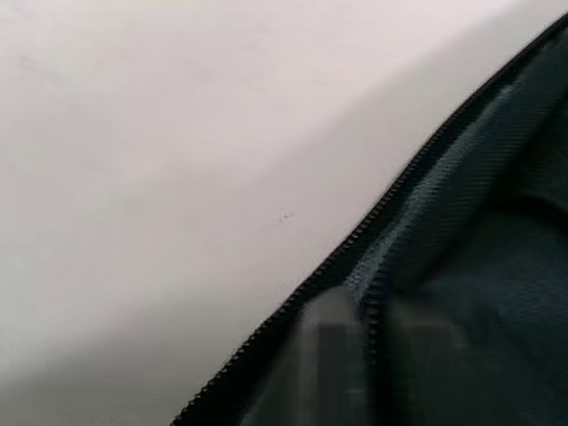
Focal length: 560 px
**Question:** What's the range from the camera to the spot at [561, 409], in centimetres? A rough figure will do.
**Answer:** 10cm

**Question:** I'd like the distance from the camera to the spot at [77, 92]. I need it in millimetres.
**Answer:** 127mm

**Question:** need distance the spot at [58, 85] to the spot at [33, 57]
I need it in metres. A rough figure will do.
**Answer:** 0.01m

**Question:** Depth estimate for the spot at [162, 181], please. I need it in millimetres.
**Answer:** 123mm

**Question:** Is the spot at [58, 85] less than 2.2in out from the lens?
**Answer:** Nope

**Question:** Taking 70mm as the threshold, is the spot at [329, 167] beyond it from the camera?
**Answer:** Yep

